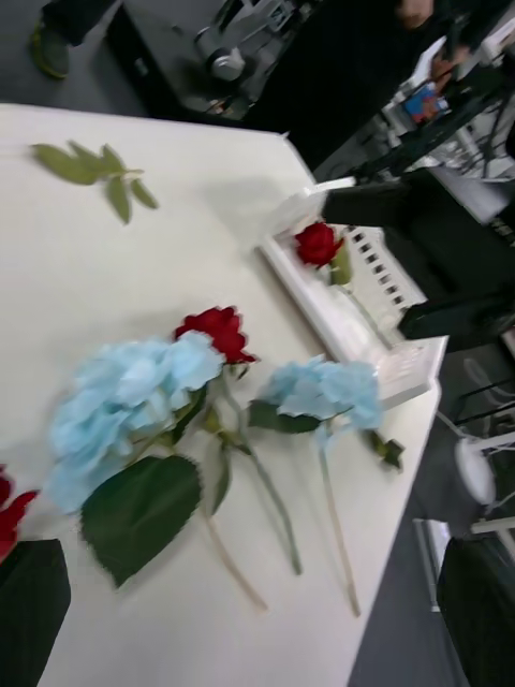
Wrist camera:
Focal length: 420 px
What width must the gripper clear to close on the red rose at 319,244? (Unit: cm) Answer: 7.0
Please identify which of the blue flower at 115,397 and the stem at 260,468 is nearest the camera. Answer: blue flower
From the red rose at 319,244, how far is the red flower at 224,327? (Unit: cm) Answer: 34.5
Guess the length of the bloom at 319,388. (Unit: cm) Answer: 13.9
